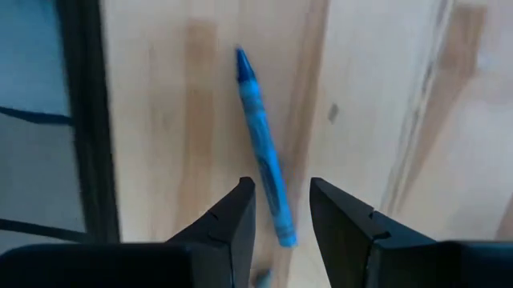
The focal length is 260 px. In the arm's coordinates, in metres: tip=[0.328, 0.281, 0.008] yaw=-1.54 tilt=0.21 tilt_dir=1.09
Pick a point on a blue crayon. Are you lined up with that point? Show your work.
Blue crayon: at (266, 155)
Going straight down, the gripper lands at: (289, 176)
Gap right in the picture ≈ -0.010 m
Gap up in the picture ≈ 0.011 m
Picture right, in the arm's axes = (cos(yaw), sin(yaw)) = (cos(-1.54), sin(-1.54)) = (0.031, -1.000)
Picture up, in the arm's axes = (-sin(yaw), cos(yaw)) = (1.000, 0.031)
Move = gap right * picture right + gap up * picture up = -0.010 * (0.031, -1.000) + 0.011 * (1.000, 0.031) = (0.011, 0.010) m
Goal = tip + move = (0.328, 0.281) + (0.011, 0.010) = (0.339, 0.291) m
Distance to move = sqrt(0.011^2 + 0.010^2) = 0.015 m
Lined up (within 0.02 m)? 0.015 < 0.02, so yes
